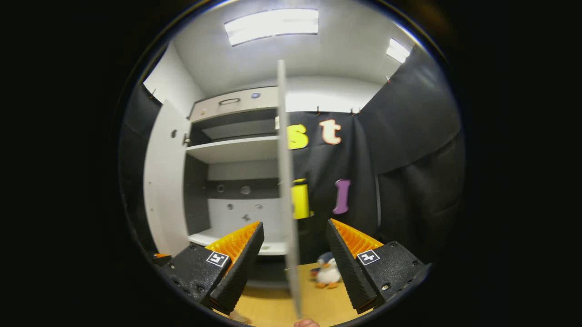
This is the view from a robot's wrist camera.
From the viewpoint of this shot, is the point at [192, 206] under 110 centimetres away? Yes.
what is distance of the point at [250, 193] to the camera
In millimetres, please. ~752 millimetres.
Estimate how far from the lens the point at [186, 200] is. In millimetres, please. ~526 millimetres.
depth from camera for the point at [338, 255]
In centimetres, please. ~9.4 centimetres.
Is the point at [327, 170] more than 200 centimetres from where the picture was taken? No.
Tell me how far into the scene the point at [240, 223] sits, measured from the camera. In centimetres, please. ~72.2 centimetres.
